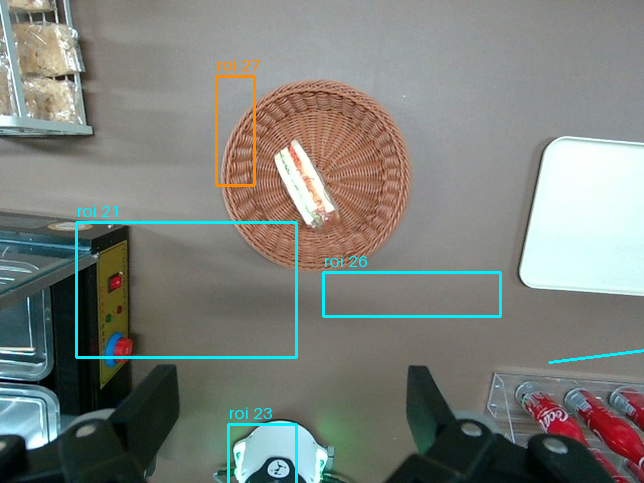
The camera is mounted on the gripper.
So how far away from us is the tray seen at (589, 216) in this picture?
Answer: About 67.8 centimetres
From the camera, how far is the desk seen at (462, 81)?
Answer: About 62.4 centimetres
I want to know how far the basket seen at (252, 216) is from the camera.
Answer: About 64.1 centimetres
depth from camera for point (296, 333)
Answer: About 72.6 centimetres
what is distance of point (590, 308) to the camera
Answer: About 72.0 centimetres
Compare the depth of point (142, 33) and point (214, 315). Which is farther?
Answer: Point (214, 315)
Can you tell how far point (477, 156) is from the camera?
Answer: About 65.3 centimetres
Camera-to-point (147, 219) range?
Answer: About 67.2 centimetres
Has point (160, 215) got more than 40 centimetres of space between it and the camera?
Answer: Yes
